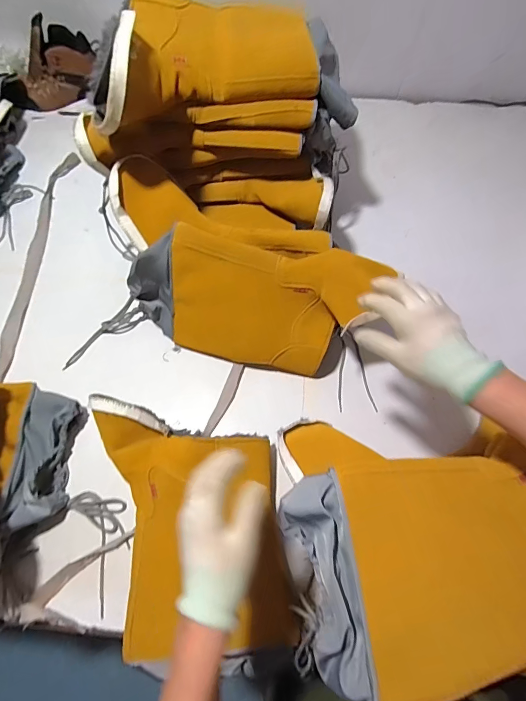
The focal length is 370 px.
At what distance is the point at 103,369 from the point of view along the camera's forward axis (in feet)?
2.213

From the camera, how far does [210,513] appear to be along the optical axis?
32.6 centimetres

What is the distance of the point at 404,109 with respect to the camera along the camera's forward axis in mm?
961

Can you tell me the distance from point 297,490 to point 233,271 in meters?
0.325

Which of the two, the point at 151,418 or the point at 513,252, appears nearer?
the point at 151,418

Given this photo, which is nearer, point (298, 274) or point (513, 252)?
point (298, 274)

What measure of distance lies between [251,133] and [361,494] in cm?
54.8

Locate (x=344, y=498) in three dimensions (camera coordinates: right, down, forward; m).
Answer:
(0.087, 0.159, 0.401)

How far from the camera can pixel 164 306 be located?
0.648 meters

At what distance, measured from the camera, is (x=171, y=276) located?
0.596m

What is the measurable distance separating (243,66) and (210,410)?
1.753 feet

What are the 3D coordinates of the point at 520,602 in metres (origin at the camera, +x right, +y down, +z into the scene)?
(0.258, 0.253, 0.374)

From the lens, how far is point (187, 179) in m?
0.654

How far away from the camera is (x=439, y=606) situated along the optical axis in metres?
0.379

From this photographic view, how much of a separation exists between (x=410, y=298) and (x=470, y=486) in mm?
216

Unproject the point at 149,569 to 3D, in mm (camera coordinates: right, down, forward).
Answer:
(-154, 297, 506)

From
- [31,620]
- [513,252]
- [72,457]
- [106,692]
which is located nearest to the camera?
[31,620]

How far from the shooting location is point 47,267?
0.772m

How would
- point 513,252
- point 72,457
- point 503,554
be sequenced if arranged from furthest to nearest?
point 513,252 > point 72,457 > point 503,554

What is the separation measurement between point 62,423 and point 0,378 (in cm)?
17.3

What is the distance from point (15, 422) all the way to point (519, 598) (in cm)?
69.6

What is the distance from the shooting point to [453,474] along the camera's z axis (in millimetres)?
409

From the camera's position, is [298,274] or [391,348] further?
[298,274]
